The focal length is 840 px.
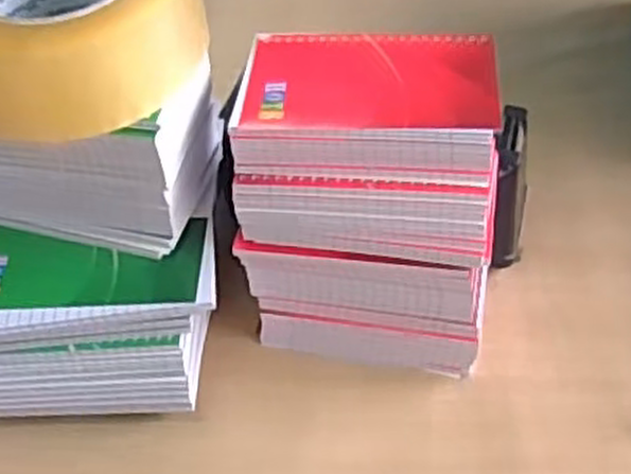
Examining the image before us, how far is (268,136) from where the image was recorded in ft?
1.38

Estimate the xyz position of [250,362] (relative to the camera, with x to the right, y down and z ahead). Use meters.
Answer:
(-0.040, 0.077, 0.527)

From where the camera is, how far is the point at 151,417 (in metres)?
0.51

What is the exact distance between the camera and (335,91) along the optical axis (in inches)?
16.93

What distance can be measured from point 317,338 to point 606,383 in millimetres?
173

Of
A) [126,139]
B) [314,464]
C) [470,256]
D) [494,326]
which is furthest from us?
[494,326]

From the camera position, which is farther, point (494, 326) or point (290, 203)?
point (494, 326)

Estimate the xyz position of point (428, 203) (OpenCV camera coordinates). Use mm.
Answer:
(58, -17, 427)

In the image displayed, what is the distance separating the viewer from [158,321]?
1.499 feet

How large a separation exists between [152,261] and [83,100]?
4.74 inches

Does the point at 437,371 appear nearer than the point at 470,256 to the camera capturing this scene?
No

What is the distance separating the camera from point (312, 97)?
428mm

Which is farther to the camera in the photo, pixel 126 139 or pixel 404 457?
pixel 404 457

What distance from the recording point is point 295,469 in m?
0.48

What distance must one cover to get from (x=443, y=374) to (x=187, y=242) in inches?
6.88

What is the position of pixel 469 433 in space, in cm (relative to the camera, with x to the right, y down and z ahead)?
(8.8, 11.1, 48.7)

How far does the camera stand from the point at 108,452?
1.622ft

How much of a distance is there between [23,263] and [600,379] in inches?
13.41

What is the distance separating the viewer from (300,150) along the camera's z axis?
42.3 centimetres

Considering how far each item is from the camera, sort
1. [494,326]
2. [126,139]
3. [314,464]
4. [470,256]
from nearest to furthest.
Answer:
[126,139]
[470,256]
[314,464]
[494,326]

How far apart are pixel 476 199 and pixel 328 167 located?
3.00 inches

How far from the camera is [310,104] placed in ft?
1.39

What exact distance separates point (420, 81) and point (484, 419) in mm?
200
